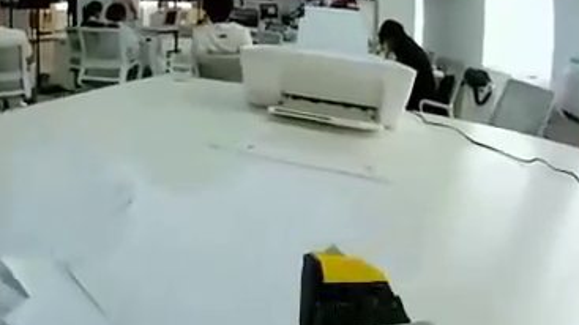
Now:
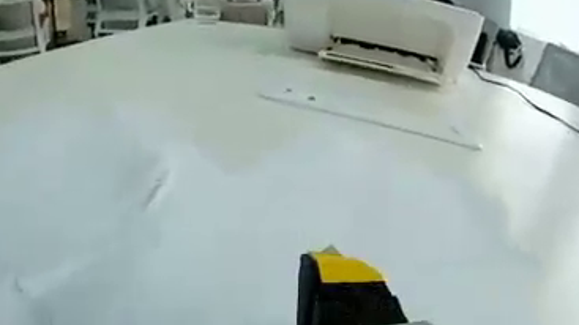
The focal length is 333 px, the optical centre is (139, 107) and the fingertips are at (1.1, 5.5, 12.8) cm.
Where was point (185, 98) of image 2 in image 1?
[155, 147]
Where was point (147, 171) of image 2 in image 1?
[119, 205]
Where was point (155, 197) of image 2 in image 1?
[125, 226]
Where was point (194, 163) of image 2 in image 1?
[160, 199]
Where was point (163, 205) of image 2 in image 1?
[131, 233]
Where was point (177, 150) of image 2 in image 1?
[145, 189]
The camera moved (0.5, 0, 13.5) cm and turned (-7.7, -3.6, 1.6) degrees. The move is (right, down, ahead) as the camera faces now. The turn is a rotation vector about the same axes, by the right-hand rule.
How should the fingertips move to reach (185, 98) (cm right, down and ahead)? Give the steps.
In image 1: (155, 147)
Lens distortion: too large to triangulate
Estimated depth ≈ 38.0 cm
Right of the camera = (x - centre x) · depth / focal length = (185 - 139) · 38.0 / 333 = 5.2 cm
Down from the camera = (y - centre y) · depth / focal length = (98 - 107) · 38.0 / 333 = -1.0 cm
Offset = (right, down, depth) - fingertips = (5.2, -1.0, 38.0) - (1.1, 5.5, 12.8) = (4.1, -6.5, 25.2) cm
Between the fingers? no
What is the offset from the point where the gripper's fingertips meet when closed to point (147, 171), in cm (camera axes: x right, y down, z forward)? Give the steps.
In image 1: (119, 205)
Lens distortion: too large to triangulate
Estimated depth ≈ 24.0 cm
Right of the camera = (x - centre x) · depth / focal length = (147 - 139) · 24.0 / 333 = 0.6 cm
Down from the camera = (y - centre y) · depth / focal length = (171 - 107) · 24.0 / 333 = 4.6 cm
Offset = (right, down, depth) - fingertips = (0.6, 4.6, 24.0) - (1.1, 5.5, 12.8) = (-0.5, -0.9, 11.2) cm
Between the fingers? no
